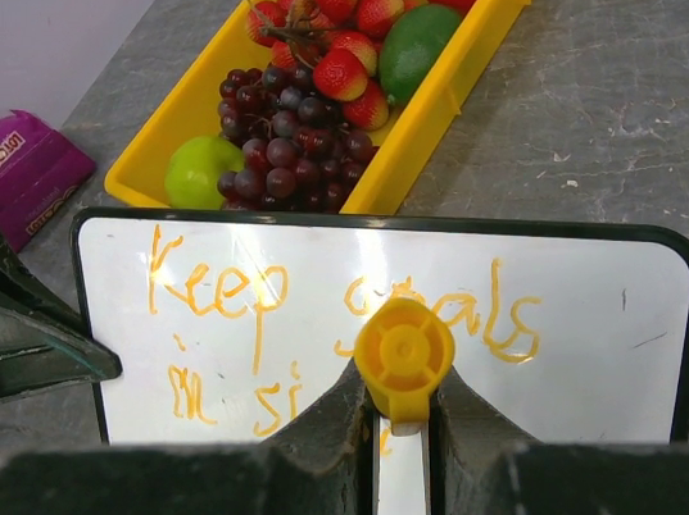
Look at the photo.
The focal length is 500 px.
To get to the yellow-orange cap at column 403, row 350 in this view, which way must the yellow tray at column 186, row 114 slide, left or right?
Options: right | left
right
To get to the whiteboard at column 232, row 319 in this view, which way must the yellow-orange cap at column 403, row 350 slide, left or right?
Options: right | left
left
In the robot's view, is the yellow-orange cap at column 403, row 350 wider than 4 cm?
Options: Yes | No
No
